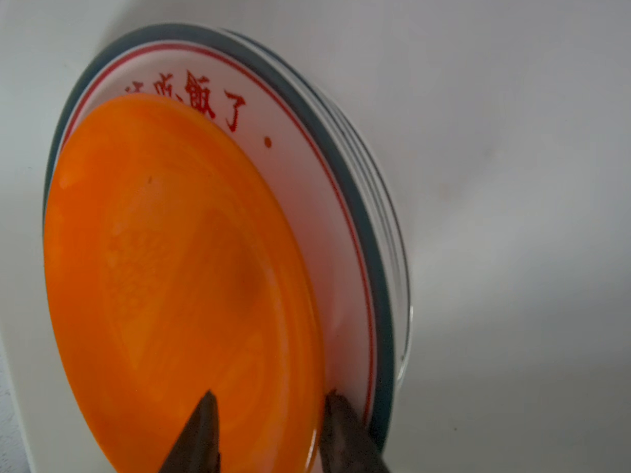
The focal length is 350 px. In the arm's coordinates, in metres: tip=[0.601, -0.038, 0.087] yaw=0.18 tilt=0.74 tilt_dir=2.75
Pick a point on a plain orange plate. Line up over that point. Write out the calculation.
Plain orange plate: pixel (179, 293)
Spot straight below the gripper: (285, 403)
Gap right in the image ≈ -0.054 m
Gap up in the image ≈ 0.019 m
Image right, in the arm's axes = (cos(yaw), sin(yaw)) = (cos(0.18), sin(0.18)) = (0.984, 0.179)
Image up, in the arm's axes = (-sin(yaw), cos(yaw)) = (-0.179, 0.984)
Move = gap right × image right + gap up × image up = -0.054 × (0.984, 0.179) + 0.019 × (-0.179, 0.984) = (-0.057, 0.009) m
New position = tip + move = (0.601, -0.038) + (-0.057, 0.009) = (0.544, -0.029) m
Length of the move = √((-0.057)² + 0.009²) = 0.058 m
Lined up before moving (within 0.02 m)? 0.058 ≥ 0.02, so no
